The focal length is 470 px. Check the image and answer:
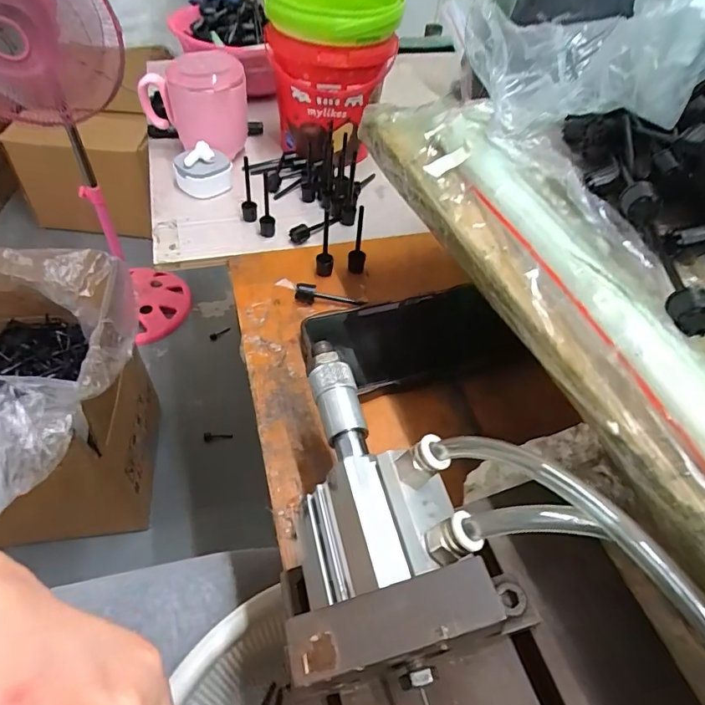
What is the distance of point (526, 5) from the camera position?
35.0cm

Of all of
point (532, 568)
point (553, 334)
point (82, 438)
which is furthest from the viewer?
point (82, 438)

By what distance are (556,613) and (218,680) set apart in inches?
13.13

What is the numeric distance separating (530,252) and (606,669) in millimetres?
175

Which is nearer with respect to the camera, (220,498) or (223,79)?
(223,79)

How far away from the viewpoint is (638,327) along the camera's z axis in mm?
178

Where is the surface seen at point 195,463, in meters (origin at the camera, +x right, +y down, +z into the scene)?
(-0.361, 0.252, 1.067)

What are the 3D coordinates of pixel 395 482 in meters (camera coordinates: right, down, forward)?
(0.017, 0.052, 0.192)

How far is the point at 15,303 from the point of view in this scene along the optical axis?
854mm

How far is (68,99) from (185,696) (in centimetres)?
110.9

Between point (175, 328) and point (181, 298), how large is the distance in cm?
9.7

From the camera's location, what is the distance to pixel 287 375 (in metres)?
0.339

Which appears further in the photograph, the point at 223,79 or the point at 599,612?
the point at 223,79

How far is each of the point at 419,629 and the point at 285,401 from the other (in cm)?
19.2

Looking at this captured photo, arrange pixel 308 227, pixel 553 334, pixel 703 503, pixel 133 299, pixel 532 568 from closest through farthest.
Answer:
pixel 703 503
pixel 553 334
pixel 532 568
pixel 308 227
pixel 133 299

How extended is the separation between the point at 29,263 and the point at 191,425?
49.0 centimetres

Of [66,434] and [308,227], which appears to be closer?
[308,227]

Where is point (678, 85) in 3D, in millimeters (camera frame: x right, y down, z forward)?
(141, -116, 207)

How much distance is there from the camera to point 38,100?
843mm

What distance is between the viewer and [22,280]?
0.770m

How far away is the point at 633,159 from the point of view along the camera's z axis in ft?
0.815

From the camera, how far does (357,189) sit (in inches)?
19.06

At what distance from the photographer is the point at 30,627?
0.158m
